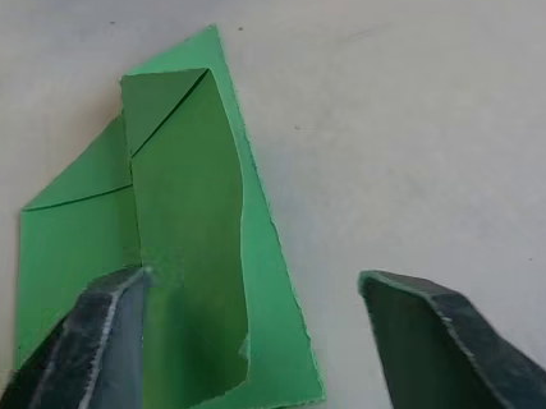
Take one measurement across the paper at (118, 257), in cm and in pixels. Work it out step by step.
Physical size ≈ 7.4 cm
Edges: (19, 287), (269, 212)
Apparent size = √((269 - 19)² + (287 - 212)²) = 261 px
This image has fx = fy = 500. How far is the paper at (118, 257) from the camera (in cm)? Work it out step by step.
Distance = focal length × physical size / apparent size = 500 × 7.4 / 261 = 14.2 cm
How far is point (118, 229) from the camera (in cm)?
13.9
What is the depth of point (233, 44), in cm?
18.2
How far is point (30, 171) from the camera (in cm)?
16.8
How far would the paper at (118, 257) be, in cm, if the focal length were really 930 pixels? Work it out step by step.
Distance = focal length × physical size / apparent size = 930 × 7.4 / 261 = 26.4 cm
